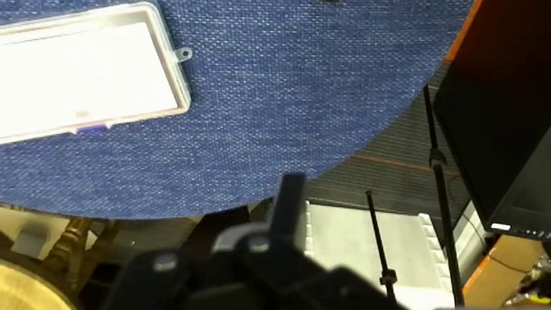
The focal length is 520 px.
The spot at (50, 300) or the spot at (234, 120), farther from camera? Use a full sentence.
Of the two, the spot at (50, 300) and the spot at (234, 120), the farther is the spot at (50, 300).
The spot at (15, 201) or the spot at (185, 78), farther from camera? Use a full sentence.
Of the two, the spot at (15, 201) and the spot at (185, 78), the farther is the spot at (15, 201).
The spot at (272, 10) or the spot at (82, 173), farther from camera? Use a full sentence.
Of the two, the spot at (272, 10) and the spot at (82, 173), the farther is the spot at (82, 173).
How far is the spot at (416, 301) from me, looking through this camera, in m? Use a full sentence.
From the viewpoint of this photo, the spot at (416, 301) is 1.22 m away.
